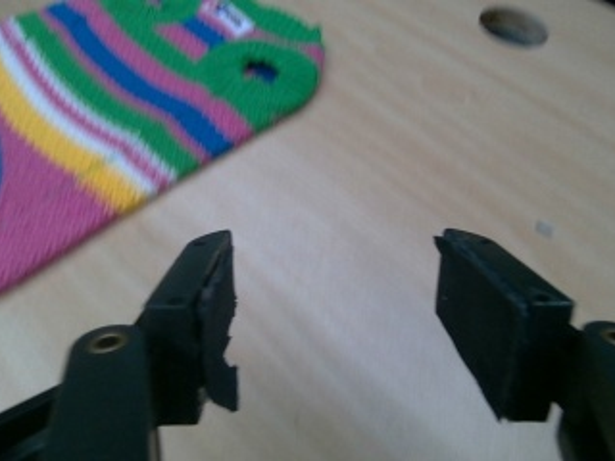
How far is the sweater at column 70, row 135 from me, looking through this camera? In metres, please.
Roughly 0.232 m from the viewpoint.
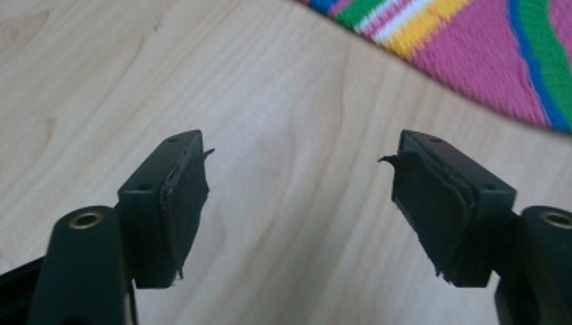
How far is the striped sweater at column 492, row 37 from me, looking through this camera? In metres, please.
Roughly 0.177 m from the viewpoint.
